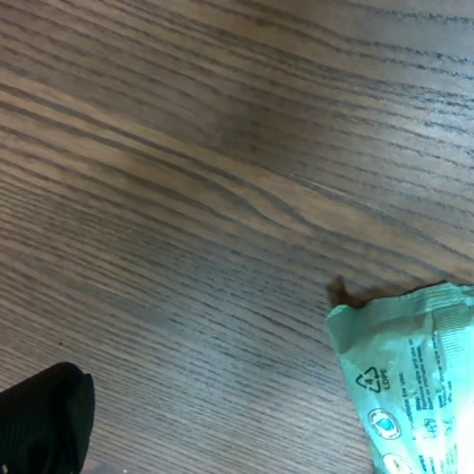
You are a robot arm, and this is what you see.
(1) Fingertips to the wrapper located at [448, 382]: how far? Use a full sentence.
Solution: Right now, the wrapper located at [448, 382] is 7.6 cm from the gripper tips.
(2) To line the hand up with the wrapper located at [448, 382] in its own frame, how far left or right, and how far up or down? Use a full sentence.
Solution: In gripper coordinates, pointing the fingers straight at the wrapper located at [448, 382] calls for a shift of 5.5 cm to the right and 3.6 cm down.
